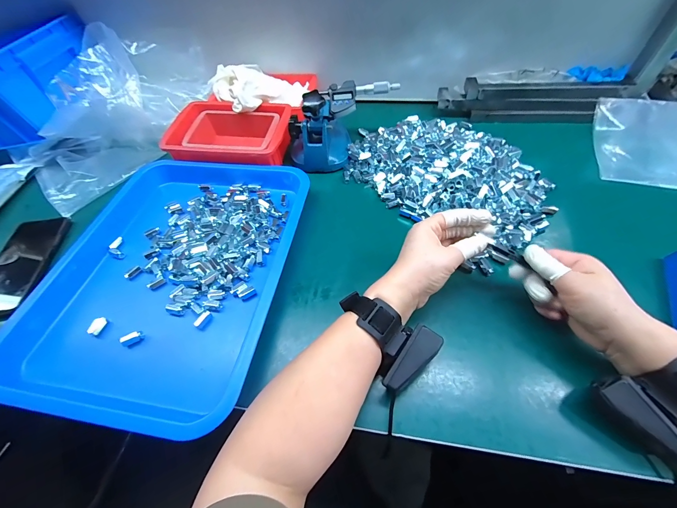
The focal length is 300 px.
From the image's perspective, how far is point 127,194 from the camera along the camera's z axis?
0.487 m

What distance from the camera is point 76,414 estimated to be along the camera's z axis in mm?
282

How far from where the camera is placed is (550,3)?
1.648 ft

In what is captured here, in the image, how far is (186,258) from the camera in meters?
0.411

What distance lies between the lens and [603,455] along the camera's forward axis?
26.9cm

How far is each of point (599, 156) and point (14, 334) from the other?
0.861 meters

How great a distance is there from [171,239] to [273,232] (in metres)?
0.152

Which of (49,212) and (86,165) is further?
(86,165)

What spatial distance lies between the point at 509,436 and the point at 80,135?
2.576 feet

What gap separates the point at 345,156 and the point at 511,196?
0.269m

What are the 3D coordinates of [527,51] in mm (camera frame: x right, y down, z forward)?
(354, -379, 559)

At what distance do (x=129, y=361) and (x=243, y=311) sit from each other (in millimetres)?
133

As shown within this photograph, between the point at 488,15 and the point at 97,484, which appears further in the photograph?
the point at 97,484

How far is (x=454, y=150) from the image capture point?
0.459 metres

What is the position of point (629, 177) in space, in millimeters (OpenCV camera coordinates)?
(454, -119, 466)

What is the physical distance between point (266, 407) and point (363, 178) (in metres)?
0.373

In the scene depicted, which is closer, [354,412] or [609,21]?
[354,412]

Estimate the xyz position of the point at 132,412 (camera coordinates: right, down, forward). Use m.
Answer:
(-0.199, 0.153, 0.288)

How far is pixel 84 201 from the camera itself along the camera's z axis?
519mm

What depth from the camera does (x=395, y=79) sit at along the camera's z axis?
61.3 centimetres

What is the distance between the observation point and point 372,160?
507mm

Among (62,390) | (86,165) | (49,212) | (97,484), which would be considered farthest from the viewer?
(97,484)

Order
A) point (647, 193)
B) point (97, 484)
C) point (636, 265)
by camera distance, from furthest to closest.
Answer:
1. point (97, 484)
2. point (647, 193)
3. point (636, 265)
